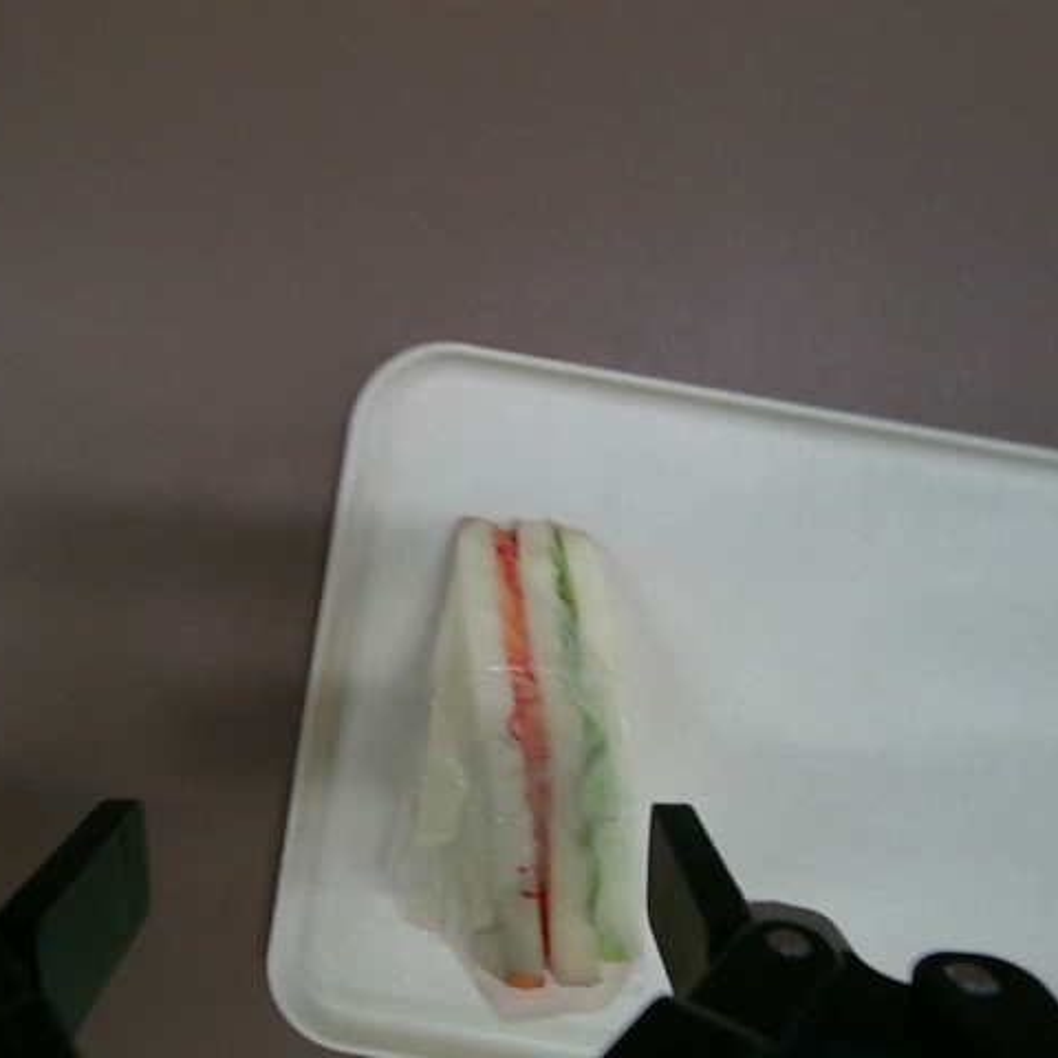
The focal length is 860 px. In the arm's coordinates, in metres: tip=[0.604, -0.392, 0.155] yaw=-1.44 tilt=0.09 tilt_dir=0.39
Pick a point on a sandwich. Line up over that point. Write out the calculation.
Sandwich: pixel (532, 761)
Where the gripper would land: (441, 662)
Offset right in the picture ≈ 0.029 m
Offset up in the picture ≈ -0.019 m
Picture right, in the arm's axes = (cos(yaw), sin(yaw)) = (cos(-1.44), sin(-1.44)) = (0.130, -0.991)
Picture up, in the arm's axes = (-sin(yaw), cos(yaw)) = (0.991, 0.130)
Move = offset right · picture right + offset up · picture up = 0.029 · (0.130, -0.991) + (-0.019) · (0.991, 0.130) = (-0.015, -0.031) m
Goal = tip + move = (0.604, -0.392) + (-0.015, -0.031) = (0.589, -0.423) m
Length of the move = √((-0.015)² + (-0.031)²) = 0.034 m
Lined up before the move (within 0.02 m)? 0.034 ≥ 0.02, so no
